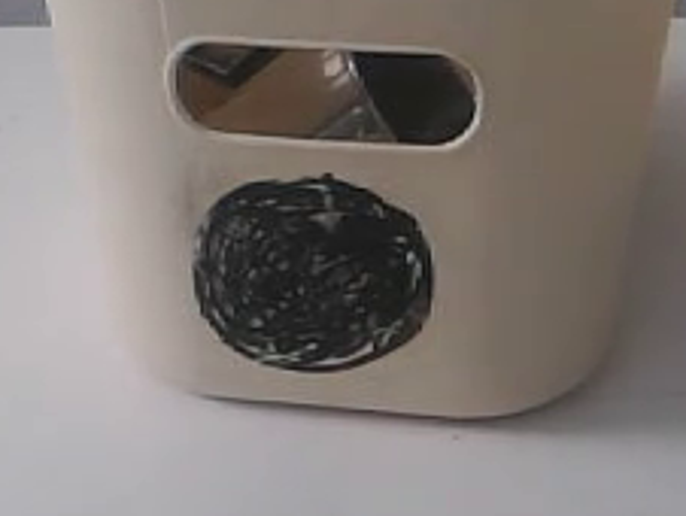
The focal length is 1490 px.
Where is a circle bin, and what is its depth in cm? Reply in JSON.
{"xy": [444, 280], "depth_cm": 40.2}
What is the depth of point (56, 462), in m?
0.428
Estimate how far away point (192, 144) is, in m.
0.387
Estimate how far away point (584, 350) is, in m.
0.438
